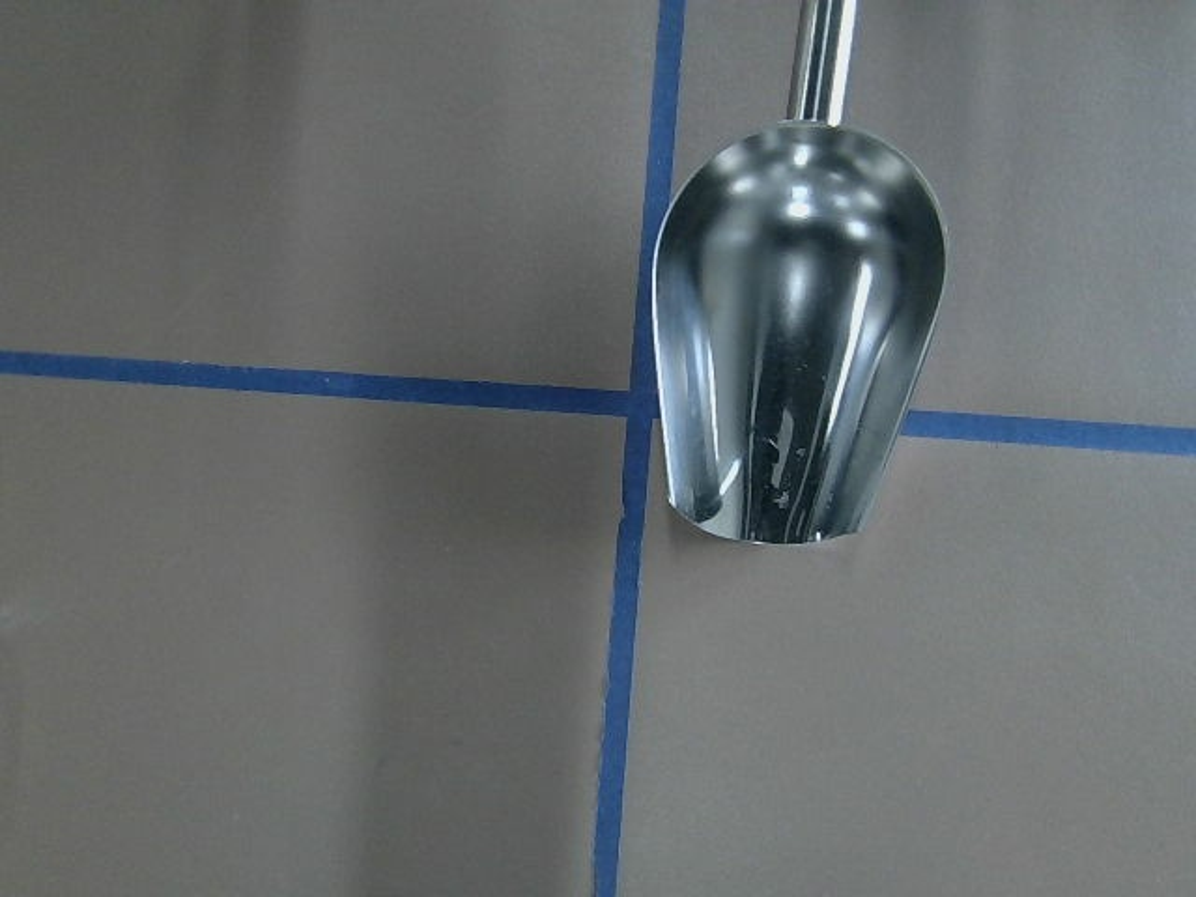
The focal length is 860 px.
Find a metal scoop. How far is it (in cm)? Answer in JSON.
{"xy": [804, 247], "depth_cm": 29.5}
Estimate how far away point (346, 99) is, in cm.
34.9
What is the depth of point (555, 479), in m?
0.339
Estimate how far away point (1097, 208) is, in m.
0.317
